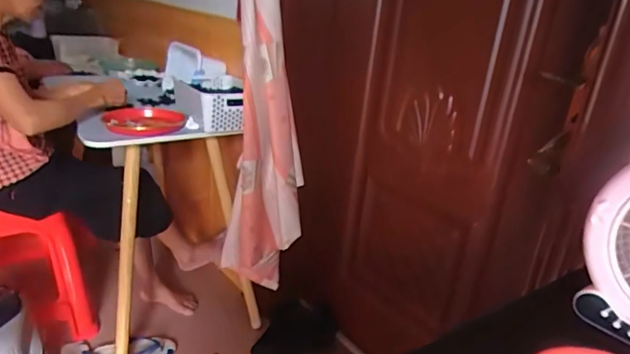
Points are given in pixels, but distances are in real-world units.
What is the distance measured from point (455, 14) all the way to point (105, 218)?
1215mm

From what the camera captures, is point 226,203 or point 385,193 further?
point 226,203

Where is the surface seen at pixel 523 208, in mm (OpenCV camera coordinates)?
(486, 72, 1089)

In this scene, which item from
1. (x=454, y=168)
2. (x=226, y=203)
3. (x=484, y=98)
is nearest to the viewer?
(x=484, y=98)

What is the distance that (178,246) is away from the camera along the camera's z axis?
170.1cm

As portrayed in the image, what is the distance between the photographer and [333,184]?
151.7 centimetres

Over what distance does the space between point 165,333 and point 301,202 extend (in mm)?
664

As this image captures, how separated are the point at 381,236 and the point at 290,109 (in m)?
0.498

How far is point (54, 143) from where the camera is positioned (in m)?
1.326

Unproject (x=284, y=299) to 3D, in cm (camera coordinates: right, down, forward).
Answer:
(-10.9, 44.4, 169.4)

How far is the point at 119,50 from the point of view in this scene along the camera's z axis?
208.4 cm

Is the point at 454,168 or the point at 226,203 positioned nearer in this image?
the point at 454,168

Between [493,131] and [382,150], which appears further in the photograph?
[382,150]

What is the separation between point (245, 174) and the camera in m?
1.369

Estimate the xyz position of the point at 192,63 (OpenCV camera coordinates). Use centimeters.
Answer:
(-37.9, -35.1, 144.4)

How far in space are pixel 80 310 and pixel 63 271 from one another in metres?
0.168

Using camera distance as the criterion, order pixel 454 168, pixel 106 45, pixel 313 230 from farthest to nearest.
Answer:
pixel 106 45
pixel 313 230
pixel 454 168

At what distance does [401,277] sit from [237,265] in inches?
20.94

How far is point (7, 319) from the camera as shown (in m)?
1.072

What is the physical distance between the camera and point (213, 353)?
5.157 ft

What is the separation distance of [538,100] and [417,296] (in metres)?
0.762

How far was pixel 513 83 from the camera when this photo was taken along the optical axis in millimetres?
1011

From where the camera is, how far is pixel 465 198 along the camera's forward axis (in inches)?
47.94
